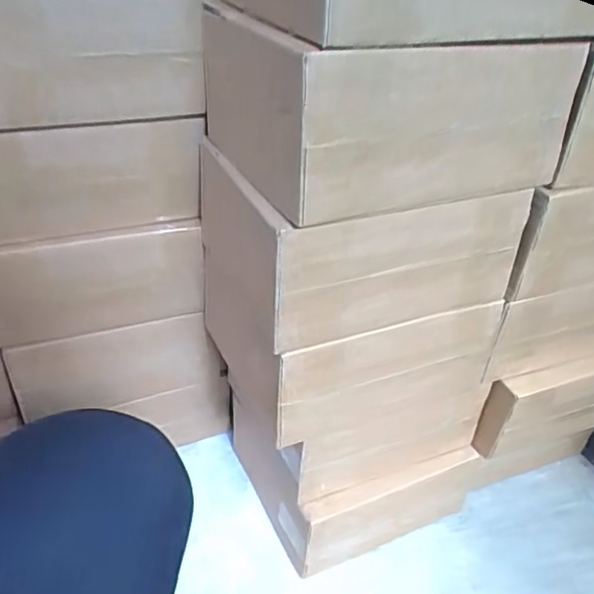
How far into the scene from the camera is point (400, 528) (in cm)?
75.9

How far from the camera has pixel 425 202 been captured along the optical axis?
0.482 meters

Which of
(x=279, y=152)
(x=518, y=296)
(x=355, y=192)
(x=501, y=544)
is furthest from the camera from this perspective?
(x=501, y=544)

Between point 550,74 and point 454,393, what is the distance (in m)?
0.351

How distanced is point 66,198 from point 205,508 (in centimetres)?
42.2

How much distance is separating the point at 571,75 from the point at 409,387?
0.327 metres

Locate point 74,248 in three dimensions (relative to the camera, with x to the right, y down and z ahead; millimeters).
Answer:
(-236, -52, 627)

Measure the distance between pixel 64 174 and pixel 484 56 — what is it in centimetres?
40.8

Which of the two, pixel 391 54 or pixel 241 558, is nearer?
pixel 391 54

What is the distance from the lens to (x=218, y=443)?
0.872m

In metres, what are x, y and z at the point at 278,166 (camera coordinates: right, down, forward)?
(-0.016, -0.115, 0.515)

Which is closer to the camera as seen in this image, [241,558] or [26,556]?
[26,556]

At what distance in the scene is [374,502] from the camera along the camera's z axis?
70.2cm

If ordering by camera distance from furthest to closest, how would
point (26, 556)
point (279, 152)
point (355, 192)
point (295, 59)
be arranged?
point (279, 152), point (355, 192), point (295, 59), point (26, 556)

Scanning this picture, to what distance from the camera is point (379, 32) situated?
0.396 m

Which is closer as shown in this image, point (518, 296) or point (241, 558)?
point (518, 296)

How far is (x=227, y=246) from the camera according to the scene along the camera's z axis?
66.3cm

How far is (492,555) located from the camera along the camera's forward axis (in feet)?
2.552

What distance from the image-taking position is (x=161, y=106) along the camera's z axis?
1.880 ft

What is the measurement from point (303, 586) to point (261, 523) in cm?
10.1

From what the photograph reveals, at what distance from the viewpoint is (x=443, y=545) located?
0.771m

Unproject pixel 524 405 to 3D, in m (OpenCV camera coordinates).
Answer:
(0.275, 0.131, 0.692)

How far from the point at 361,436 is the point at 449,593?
0.263 m
